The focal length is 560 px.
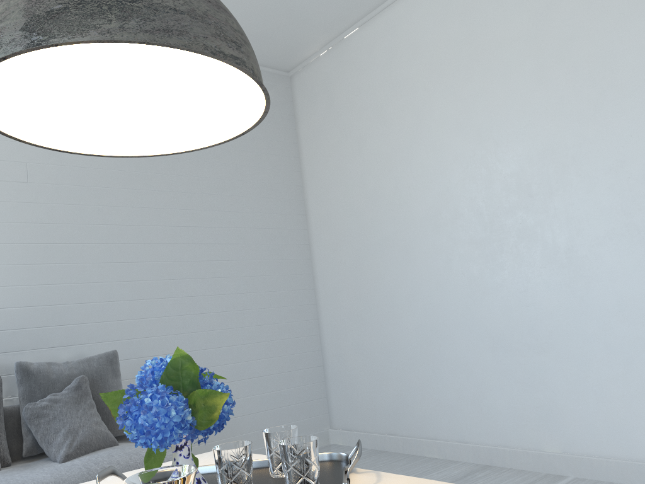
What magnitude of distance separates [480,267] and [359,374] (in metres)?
1.60

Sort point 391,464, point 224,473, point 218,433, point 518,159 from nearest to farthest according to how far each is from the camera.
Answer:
point 224,473 → point 518,159 → point 391,464 → point 218,433

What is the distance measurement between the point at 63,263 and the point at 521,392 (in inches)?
131

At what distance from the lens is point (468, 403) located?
4.06 metres

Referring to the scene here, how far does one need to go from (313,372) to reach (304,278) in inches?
35.2

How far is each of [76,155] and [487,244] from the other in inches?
123

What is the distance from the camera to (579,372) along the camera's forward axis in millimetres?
3424

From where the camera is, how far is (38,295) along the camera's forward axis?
3910 millimetres

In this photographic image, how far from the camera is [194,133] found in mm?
1478

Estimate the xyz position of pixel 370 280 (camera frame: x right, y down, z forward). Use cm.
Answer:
(41, 24, 484)

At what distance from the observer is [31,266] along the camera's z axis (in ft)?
12.9

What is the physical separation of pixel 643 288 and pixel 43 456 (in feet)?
11.9

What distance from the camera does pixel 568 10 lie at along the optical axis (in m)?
3.46

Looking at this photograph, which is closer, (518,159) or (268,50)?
(518,159)

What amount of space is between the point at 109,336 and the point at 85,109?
3.08m

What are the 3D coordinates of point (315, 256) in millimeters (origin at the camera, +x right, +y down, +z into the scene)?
(-70, 39, 5433)

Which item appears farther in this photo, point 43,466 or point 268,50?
point 268,50

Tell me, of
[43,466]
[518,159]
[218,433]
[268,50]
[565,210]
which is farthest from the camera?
[268,50]

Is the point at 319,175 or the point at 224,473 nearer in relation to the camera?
the point at 224,473

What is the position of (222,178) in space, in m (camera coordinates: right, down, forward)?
(-0.90, -0.66, 5.01)

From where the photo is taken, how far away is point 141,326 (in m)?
4.33

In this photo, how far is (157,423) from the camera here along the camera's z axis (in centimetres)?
101

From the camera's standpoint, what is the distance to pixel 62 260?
4.05m
